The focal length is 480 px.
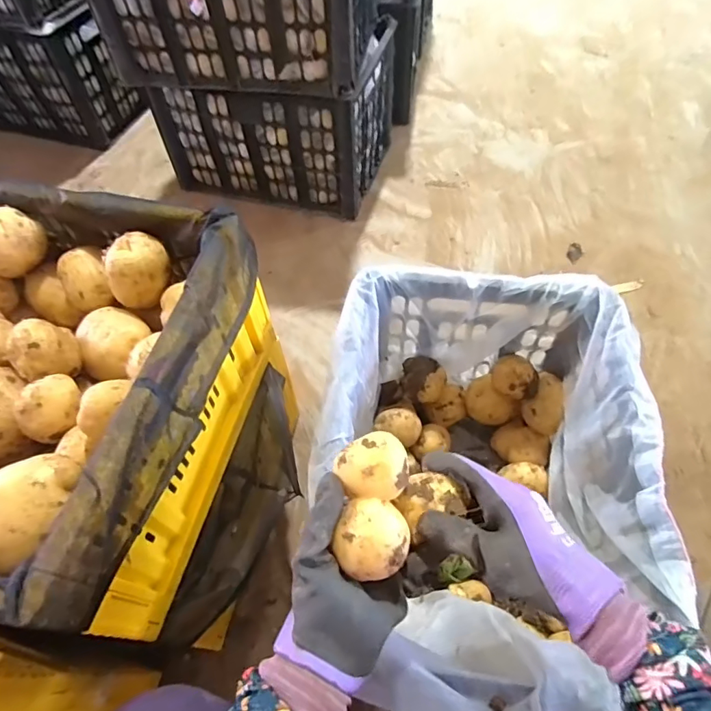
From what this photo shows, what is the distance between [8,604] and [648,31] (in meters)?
2.069

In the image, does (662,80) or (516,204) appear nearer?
(516,204)

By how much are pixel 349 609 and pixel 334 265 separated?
844 mm

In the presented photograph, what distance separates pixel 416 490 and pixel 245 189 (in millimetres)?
983

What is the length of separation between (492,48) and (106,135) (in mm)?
1140

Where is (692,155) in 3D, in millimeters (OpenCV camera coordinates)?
(899, -531, 1310)

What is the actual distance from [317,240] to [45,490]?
0.818 metres

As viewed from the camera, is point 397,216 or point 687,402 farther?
point 397,216

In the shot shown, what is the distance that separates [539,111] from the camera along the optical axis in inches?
52.86

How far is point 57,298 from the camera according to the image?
1.904ft

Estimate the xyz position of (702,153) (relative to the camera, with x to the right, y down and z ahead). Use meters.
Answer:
(0.916, -0.533, 1.297)

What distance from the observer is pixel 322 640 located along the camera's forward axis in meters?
0.301

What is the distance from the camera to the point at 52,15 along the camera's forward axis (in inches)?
43.21

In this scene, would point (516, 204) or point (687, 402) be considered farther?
point (516, 204)

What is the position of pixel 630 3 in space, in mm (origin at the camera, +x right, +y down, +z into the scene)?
(941, -1203, 1698)

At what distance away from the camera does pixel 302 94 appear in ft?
3.051

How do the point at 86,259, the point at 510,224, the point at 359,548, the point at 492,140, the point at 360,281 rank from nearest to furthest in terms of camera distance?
1. the point at 359,548
2. the point at 86,259
3. the point at 360,281
4. the point at 510,224
5. the point at 492,140

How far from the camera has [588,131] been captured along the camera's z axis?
51.12 inches

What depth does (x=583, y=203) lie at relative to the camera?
114.5cm

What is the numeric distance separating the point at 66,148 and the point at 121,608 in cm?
126.1

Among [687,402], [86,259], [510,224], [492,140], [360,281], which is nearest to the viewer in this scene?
[86,259]

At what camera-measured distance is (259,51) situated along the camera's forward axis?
86.9 cm

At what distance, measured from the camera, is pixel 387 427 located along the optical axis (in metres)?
0.723
